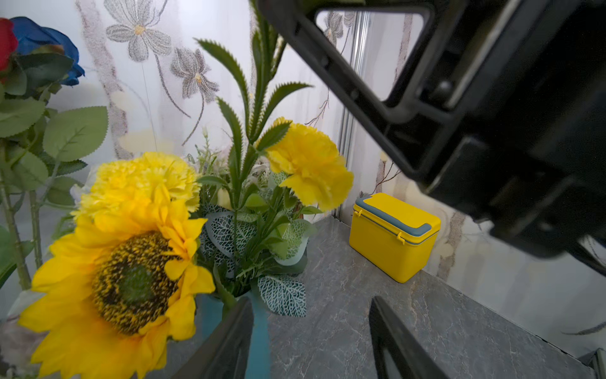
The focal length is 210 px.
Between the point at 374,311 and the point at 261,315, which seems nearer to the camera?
the point at 374,311

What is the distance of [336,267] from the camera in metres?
0.606

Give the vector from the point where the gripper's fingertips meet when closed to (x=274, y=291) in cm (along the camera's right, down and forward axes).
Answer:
(-3.7, 5.8, 14.0)

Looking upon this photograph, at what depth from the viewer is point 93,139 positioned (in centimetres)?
24.3

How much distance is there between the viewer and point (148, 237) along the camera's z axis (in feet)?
0.418

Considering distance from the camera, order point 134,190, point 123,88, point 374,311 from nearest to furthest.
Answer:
1. point 374,311
2. point 134,190
3. point 123,88

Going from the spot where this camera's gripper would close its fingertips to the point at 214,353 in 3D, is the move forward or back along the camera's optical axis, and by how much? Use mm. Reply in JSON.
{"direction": "back", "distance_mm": 33}

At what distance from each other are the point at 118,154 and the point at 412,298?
71.5 cm

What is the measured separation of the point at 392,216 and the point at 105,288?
22.91 inches

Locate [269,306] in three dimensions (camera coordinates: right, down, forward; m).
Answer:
(-0.041, 0.119, 0.227)

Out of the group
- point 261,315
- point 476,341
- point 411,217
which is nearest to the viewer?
point 261,315

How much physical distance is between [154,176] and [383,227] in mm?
545

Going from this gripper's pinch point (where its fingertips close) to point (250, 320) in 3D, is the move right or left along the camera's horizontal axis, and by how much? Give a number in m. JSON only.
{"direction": "left", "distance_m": 0.026}

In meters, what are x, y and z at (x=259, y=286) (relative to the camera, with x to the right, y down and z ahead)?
(-0.053, 0.103, 0.234)

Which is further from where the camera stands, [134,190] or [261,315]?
[261,315]

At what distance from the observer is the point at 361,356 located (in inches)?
15.69

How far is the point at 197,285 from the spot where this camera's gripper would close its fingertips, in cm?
6.3

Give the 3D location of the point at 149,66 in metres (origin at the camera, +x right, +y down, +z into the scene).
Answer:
(-0.298, -0.213, 0.398)

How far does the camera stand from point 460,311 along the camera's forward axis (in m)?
0.510

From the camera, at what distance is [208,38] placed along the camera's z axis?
449 millimetres

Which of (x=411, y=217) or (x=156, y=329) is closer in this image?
(x=156, y=329)

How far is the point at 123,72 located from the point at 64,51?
0.500 feet

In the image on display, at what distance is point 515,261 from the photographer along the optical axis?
1.733ft

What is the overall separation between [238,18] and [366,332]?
69.8cm

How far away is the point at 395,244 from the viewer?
0.557 metres

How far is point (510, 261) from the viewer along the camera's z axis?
537 mm

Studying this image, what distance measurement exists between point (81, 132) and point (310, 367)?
45.9cm
